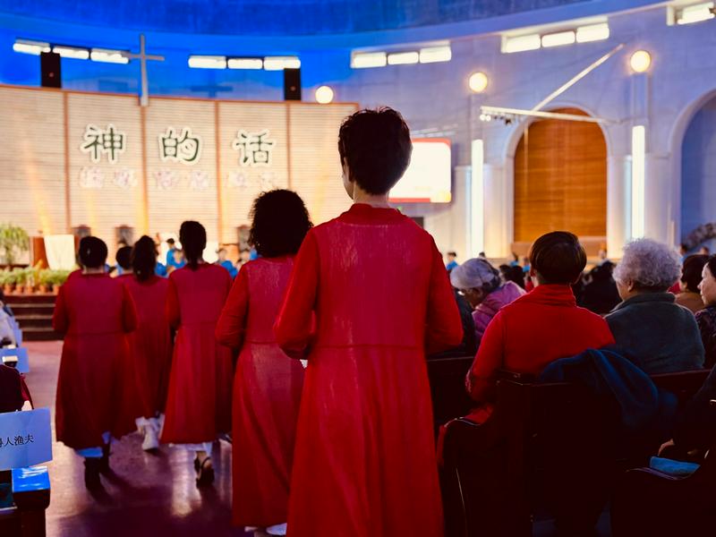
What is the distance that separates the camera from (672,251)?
3.06m

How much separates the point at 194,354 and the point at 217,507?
2.82ft

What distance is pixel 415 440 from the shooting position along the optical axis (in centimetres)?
208

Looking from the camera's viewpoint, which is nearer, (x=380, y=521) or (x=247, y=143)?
(x=380, y=521)

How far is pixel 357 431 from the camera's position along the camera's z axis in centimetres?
204

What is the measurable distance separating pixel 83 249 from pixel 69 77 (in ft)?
47.7

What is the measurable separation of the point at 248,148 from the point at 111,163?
2901 millimetres

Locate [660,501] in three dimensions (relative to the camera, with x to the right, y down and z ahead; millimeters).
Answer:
(878, 678, 2277)

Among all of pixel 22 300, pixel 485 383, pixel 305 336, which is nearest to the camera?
pixel 305 336

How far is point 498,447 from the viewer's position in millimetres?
2721

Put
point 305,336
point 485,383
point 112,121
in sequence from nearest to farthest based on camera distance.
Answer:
point 305,336 < point 485,383 < point 112,121

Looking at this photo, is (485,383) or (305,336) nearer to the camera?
(305,336)

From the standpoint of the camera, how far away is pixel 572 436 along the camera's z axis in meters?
2.65

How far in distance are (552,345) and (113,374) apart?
273 cm

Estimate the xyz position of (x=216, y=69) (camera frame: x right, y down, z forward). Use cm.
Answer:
(-337, -473, 1861)

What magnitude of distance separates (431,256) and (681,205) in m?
15.1

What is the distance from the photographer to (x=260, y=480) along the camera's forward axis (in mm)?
3203

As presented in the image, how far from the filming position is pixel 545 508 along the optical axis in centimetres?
275

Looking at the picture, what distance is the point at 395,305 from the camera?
207cm

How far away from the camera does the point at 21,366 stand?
3.19 metres

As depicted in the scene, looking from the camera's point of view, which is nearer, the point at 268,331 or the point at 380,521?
the point at 380,521

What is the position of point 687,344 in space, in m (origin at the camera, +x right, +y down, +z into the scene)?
(1.22, 0.28, 2.89)

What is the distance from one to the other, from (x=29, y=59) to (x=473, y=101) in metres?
9.60
